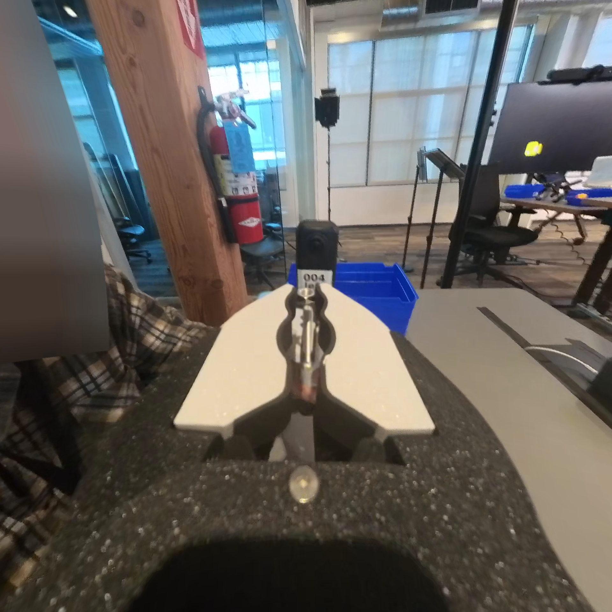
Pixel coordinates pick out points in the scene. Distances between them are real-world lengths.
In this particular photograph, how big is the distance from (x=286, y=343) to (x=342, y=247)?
392.4cm

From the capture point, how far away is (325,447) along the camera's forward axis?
32.6 centimetres

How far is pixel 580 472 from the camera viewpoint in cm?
30.1

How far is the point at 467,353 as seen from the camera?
498mm

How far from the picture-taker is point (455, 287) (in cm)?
243.2

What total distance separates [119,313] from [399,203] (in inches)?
211.67

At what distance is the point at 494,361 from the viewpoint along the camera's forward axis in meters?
0.475

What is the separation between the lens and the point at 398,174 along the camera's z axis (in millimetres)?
4744

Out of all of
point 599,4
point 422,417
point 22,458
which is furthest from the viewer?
point 599,4

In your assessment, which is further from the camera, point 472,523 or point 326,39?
point 326,39

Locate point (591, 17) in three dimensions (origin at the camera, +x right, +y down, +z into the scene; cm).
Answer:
(372.1, -376.2, 334.3)

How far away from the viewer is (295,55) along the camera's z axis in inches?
134.92

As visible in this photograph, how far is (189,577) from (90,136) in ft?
18.172

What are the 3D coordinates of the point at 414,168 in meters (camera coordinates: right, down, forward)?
(1.982, -2.517, 4.689)

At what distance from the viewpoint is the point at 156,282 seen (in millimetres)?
3046

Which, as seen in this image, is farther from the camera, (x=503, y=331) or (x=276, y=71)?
(x=276, y=71)

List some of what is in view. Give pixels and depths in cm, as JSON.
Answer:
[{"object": "wooden post", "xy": [165, 165], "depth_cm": 66.0}, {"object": "silver nut", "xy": [306, 292], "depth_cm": 15.4}]

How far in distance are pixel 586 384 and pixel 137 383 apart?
69.8 cm
